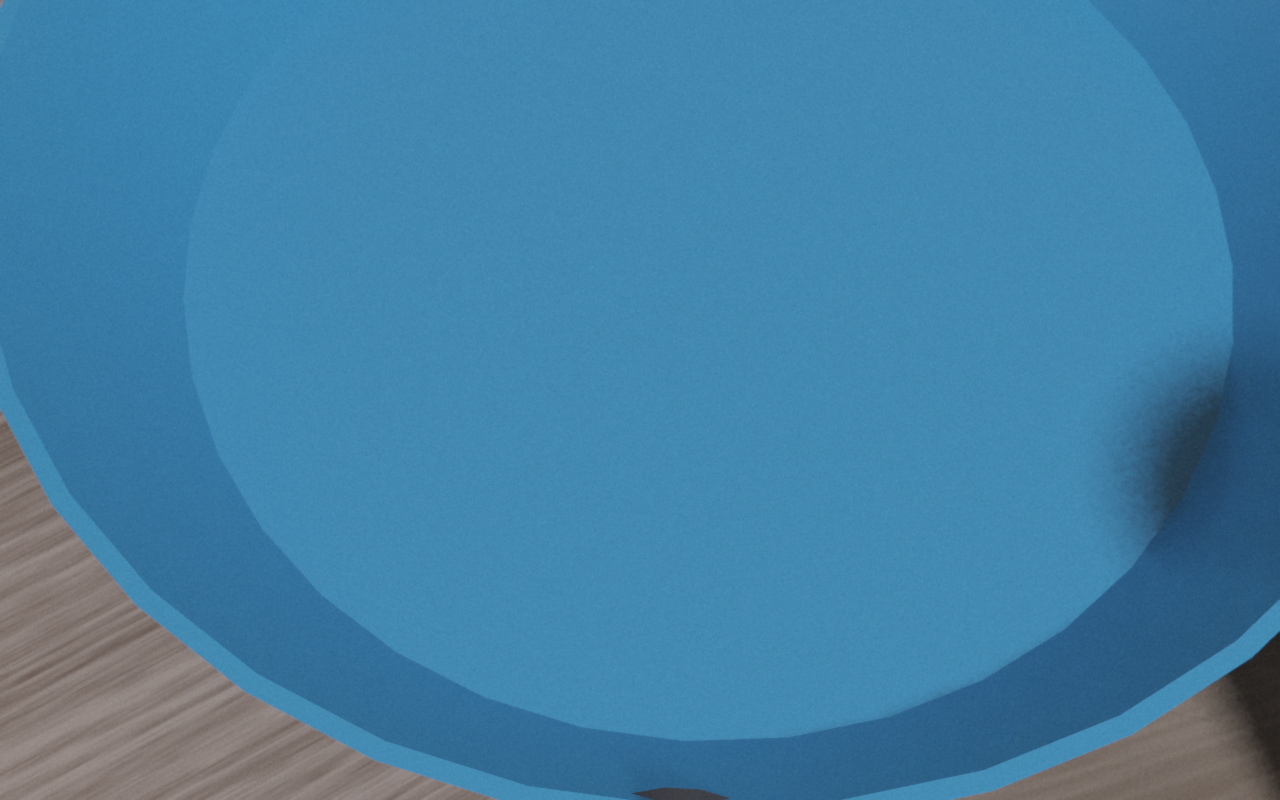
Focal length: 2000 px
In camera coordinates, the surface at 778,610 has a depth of 322 mm.
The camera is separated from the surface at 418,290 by 353 mm.
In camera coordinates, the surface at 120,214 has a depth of 344 mm.
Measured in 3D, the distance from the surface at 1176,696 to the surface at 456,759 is 98 mm.
